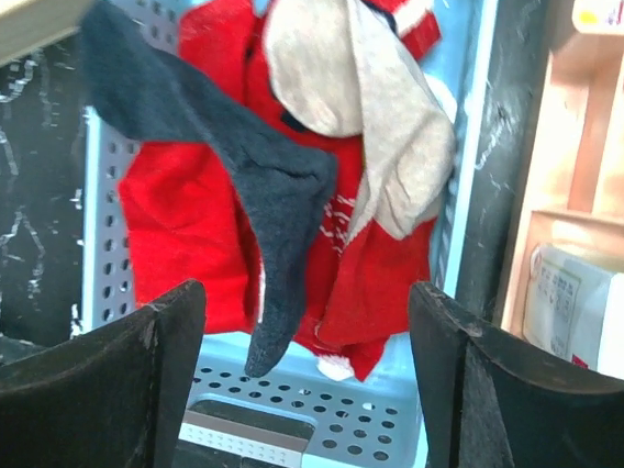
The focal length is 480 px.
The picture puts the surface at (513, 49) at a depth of 28.3 cm.
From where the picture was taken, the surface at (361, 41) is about 22.7 cm away.
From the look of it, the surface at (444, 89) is 29.0 cm from the camera.
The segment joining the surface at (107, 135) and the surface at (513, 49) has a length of 24.7 cm.
